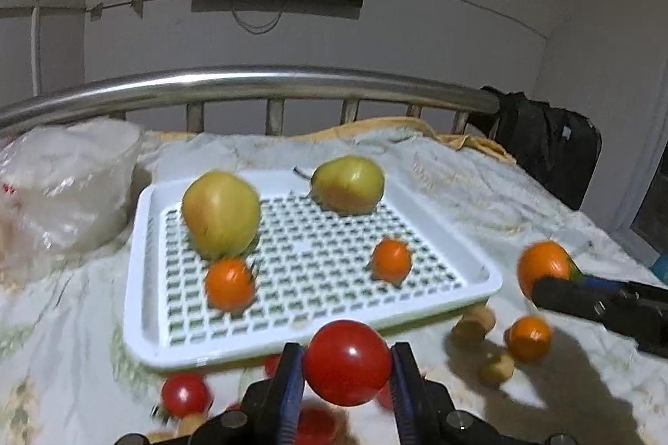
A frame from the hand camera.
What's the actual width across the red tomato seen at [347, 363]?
0.028 metres
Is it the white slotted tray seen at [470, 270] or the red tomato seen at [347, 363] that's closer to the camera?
the red tomato
